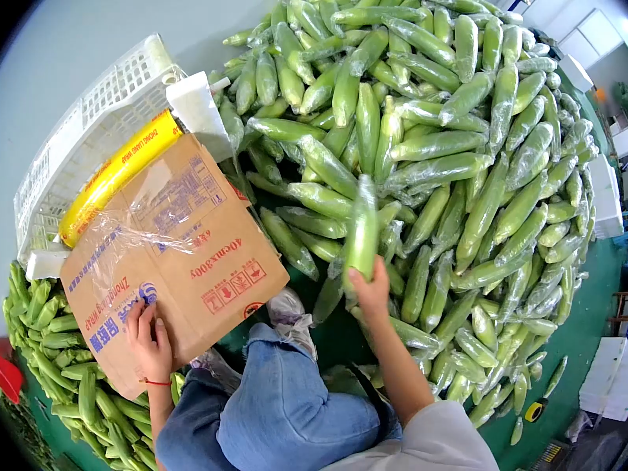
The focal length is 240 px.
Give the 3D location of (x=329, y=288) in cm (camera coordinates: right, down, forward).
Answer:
(3.8, 12.9, 58.3)

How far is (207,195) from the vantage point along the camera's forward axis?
38.1cm

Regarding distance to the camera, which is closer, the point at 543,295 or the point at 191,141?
the point at 191,141

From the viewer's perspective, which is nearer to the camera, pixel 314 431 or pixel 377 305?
pixel 314 431

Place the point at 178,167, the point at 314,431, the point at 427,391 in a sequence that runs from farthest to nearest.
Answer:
the point at 178,167, the point at 427,391, the point at 314,431

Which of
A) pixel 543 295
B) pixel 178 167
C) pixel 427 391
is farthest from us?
pixel 543 295

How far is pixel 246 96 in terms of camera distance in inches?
20.74

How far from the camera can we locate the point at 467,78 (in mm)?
364

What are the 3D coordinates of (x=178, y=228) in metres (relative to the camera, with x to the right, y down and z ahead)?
(-0.231, -0.011, 0.364)

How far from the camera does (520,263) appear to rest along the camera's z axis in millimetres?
444

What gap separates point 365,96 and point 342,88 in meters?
0.058

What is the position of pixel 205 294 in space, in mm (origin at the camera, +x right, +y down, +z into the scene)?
(-179, 96, 361)

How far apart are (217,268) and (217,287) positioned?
0.030 meters

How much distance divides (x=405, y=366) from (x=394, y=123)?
0.493 metres

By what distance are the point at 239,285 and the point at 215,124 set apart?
0.993ft

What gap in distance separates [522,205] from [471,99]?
0.985 ft

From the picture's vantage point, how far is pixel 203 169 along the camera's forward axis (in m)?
0.383

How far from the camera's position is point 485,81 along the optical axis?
0.358 m

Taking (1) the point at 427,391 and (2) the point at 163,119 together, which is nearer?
(1) the point at 427,391

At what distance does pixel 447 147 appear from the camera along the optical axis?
44.7cm

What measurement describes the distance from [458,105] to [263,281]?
503mm

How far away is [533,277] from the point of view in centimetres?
49.7

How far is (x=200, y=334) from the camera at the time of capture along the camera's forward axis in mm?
349
